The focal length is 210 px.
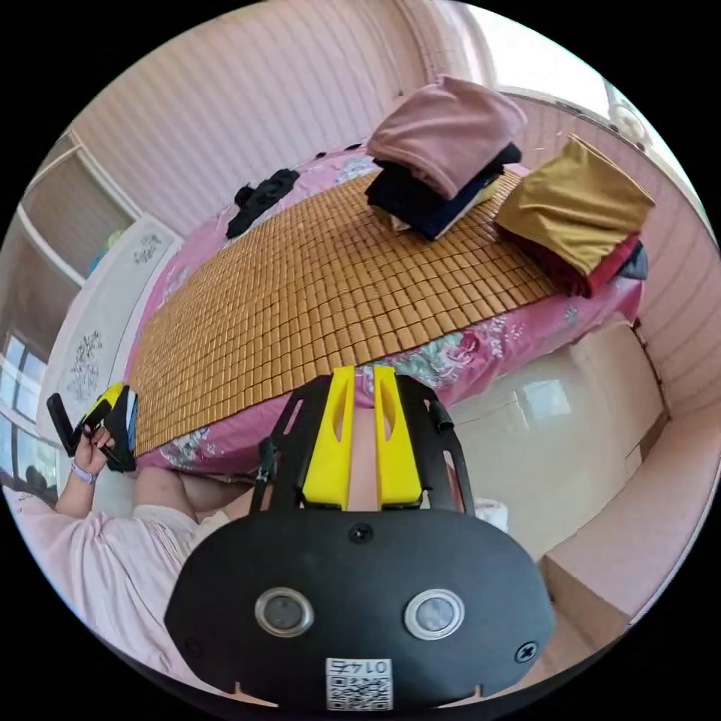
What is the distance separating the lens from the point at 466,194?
1.084 ft

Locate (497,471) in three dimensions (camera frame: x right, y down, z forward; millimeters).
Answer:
(522, 394, 648)

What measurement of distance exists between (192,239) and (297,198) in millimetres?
1277

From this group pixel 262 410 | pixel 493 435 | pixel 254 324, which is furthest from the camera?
pixel 493 435

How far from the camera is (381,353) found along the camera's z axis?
34.6cm

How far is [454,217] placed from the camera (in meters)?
0.36

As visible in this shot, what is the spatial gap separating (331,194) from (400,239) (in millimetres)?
504

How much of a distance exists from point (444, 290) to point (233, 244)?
0.98 meters

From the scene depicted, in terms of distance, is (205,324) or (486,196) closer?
(486,196)

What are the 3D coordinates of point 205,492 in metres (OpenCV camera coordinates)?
(-0.514, 0.410, 0.509)

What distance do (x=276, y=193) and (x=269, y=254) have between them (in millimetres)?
635

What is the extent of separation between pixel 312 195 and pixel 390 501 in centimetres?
106.3

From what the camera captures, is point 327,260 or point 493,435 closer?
point 327,260

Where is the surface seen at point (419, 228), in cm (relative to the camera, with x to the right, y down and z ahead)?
(12.5, -29.6, 38.2)

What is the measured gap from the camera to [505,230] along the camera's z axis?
1.111 feet

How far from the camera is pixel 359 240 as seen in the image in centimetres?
48.5

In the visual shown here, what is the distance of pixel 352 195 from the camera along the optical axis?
61.5 centimetres

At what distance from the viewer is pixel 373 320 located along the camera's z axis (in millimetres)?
379

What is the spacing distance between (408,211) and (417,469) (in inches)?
19.60

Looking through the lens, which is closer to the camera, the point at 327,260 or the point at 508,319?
the point at 508,319

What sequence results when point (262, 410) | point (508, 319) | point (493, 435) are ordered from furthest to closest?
point (493, 435) > point (262, 410) > point (508, 319)

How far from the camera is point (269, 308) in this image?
49.0cm

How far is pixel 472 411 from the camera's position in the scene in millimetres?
758
